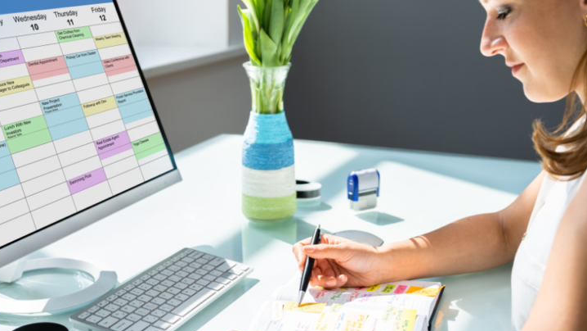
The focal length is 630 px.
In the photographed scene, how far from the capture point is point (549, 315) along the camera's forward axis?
609 millimetres

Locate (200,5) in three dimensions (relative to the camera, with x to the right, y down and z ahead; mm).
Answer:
(-370, -638, 2483)

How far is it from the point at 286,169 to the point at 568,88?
1.87 feet

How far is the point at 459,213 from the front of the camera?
4.16 feet

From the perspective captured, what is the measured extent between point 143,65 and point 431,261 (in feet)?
4.58

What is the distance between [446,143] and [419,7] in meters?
0.64

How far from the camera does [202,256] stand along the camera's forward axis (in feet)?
3.51

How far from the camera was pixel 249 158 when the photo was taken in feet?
3.97

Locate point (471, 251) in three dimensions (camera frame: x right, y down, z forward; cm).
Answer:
(30, 14, 104)

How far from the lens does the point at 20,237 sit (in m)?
0.88

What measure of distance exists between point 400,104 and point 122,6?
1.33 metres

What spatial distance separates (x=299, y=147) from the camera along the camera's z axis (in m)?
1.75

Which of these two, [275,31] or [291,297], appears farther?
[275,31]

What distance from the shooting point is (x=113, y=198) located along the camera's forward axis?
1.02 metres

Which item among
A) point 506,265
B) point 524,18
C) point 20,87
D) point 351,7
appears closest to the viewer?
point 524,18

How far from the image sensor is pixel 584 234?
0.60m

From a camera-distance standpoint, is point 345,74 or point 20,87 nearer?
point 20,87

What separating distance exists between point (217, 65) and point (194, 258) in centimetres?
157

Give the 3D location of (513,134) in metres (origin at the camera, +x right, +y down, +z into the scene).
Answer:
(0.98, -0.14, 2.79)

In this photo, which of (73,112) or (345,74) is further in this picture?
(345,74)

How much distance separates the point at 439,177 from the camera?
149 cm

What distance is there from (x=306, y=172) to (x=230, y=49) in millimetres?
1099

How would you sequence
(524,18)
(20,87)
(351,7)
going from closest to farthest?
(524,18) → (20,87) → (351,7)
